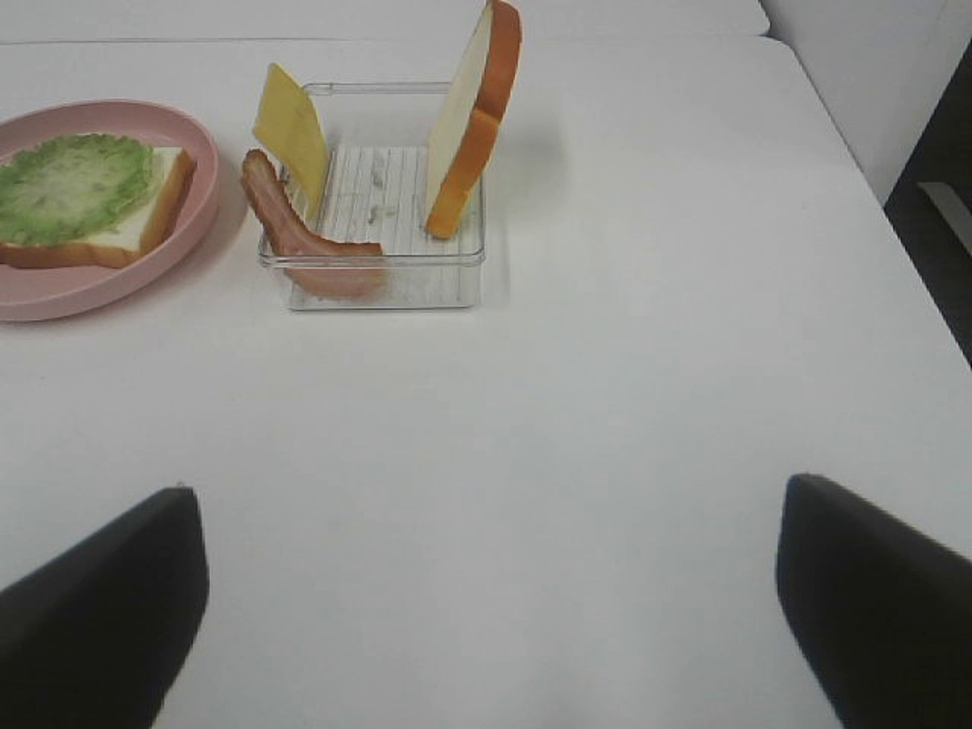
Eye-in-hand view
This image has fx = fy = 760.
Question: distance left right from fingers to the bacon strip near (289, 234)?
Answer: Looks like 110 mm left.

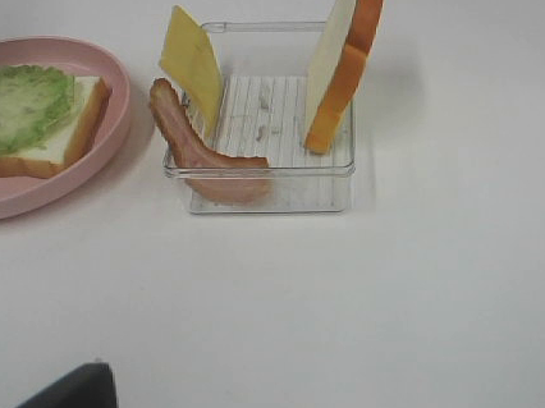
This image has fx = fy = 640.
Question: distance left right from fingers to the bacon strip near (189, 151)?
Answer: Looks like 110 mm left.

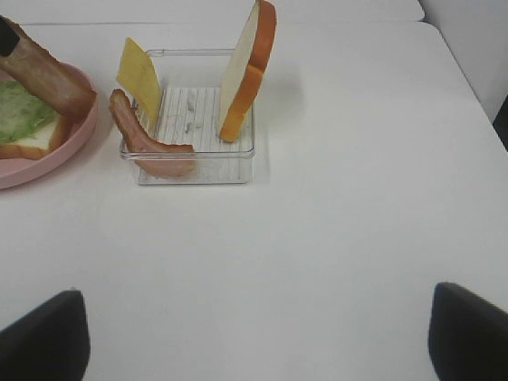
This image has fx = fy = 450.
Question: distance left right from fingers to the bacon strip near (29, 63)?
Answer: Looks like 215 mm left.

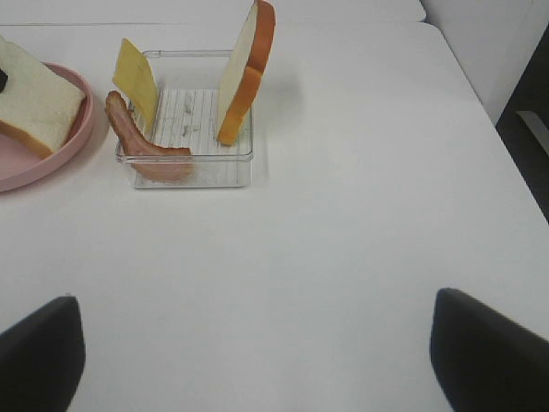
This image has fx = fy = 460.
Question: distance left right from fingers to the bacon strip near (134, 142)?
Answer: Looks like 110 mm left.

